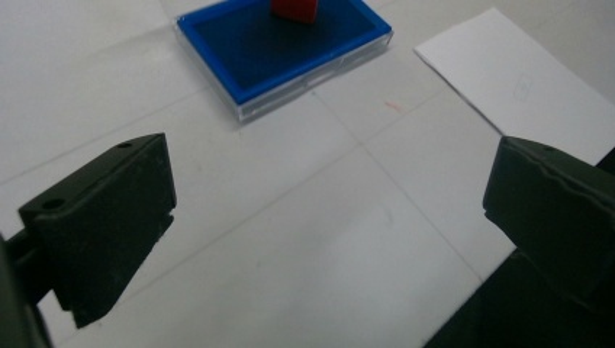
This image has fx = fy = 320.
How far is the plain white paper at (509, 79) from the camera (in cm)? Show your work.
True span ≈ 14.8 cm
Opposite edges: (449, 31), (602, 155)
Span in the image = √((602 − 449)² + (155 − 31)²) = 197 px
Distance from the camera = focal length × true span / span in the image = 320 × 14.8 / 197 = 24.0 cm
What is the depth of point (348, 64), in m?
0.23
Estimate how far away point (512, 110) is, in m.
0.23
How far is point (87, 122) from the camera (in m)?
0.19
